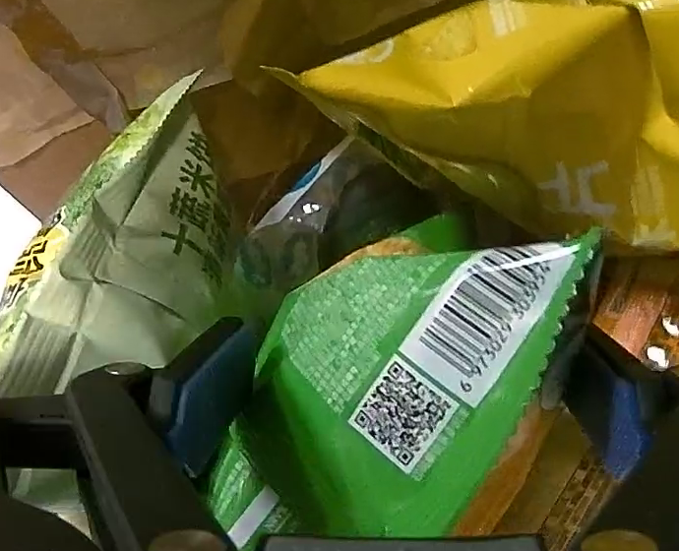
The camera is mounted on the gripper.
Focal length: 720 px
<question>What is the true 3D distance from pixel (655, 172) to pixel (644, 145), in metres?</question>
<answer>Somewhere around 0.006 m.</answer>
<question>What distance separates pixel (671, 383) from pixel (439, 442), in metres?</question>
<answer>Estimated: 0.035 m.</answer>
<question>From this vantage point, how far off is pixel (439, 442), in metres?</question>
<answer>Maybe 0.107 m.</answer>
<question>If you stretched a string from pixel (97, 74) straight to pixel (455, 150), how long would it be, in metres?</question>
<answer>Roughly 0.162 m in a straight line.</answer>
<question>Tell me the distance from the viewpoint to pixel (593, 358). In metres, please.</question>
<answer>It's 0.111 m away.</answer>
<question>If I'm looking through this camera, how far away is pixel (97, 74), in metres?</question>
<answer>Its depth is about 0.246 m.</answer>
